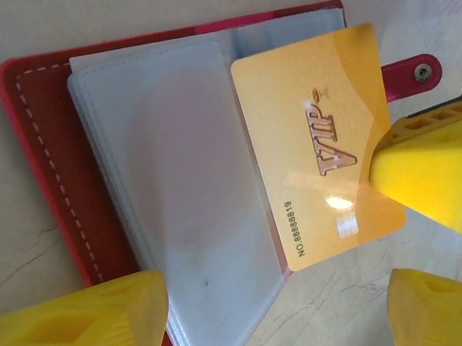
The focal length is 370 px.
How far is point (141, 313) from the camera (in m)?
0.077
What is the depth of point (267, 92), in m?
0.127
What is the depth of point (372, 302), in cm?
22.7
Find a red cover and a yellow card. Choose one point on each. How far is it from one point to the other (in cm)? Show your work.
Red cover: at (30, 81), depth ~ 8.0 cm
Yellow card: at (311, 95), depth ~ 13.2 cm
Offset across the image ~ 6.6 cm
Depth offset = 13.2 - 8.0 = 5.2 cm
Straight-line distance = sqrt(offset across the image**2 + depth offset**2) = sqrt(6.6**2 + 5.2**2) = 8.4 cm
